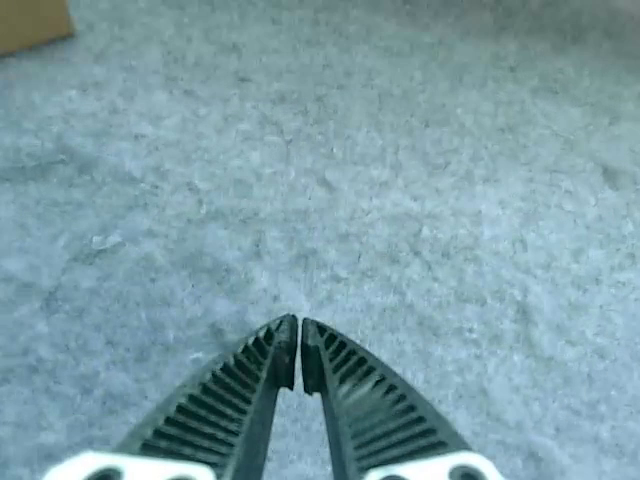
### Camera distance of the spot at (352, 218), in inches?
9.0

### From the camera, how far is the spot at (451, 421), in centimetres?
18.8

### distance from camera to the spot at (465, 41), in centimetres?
31.7

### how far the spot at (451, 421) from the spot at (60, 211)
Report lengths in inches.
7.7

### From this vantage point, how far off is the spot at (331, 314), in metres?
0.203

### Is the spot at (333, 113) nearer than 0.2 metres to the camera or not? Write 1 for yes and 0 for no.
0

